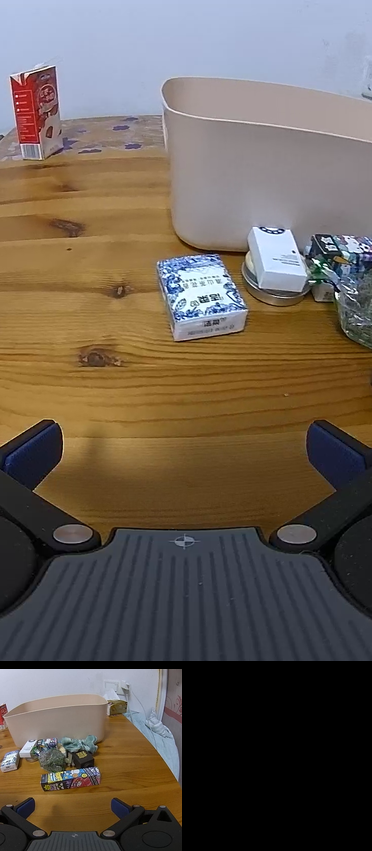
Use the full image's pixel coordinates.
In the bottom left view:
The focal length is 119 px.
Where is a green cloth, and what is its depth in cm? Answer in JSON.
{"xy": [80, 744], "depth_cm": 25.9}
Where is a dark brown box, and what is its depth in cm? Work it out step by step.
Pixel: (83, 758)
Endpoints: (73, 760), (93, 757)
Span in pixels = √((93 − 73)² + (760 − 757)²) = 20 px
Real span ≈ 4.3 cm
Depth = focal length × real span ÷ span in pixels = 119 × 4.3 ÷ 20 = 25.6 cm
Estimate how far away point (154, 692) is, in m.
0.530
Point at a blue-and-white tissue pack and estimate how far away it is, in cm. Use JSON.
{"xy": [10, 761], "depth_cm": 27.0}
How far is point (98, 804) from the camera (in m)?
0.197
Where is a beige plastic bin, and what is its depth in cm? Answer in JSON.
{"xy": [58, 721], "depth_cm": 26.5}
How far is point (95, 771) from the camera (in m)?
0.222
